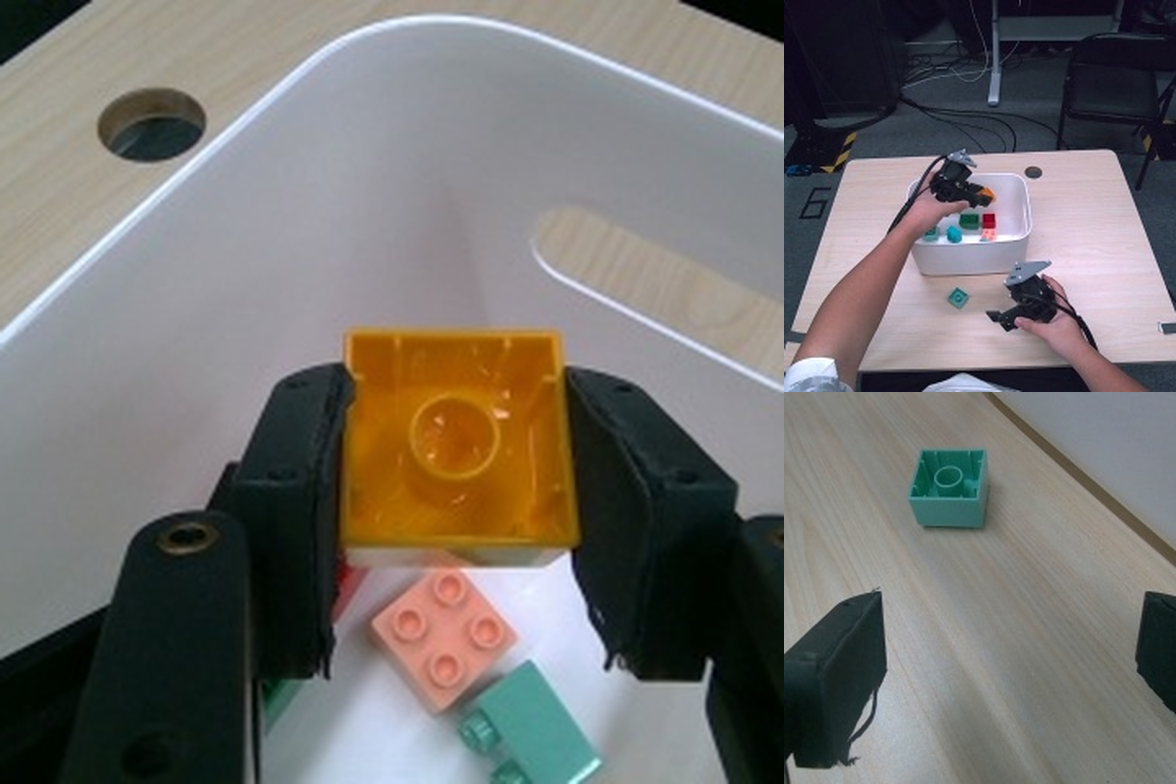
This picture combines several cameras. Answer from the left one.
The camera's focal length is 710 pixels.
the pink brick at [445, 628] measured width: 3.2 cm.
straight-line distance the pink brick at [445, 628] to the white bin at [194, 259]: 13.1 cm.
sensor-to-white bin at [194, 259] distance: 13.3 cm.
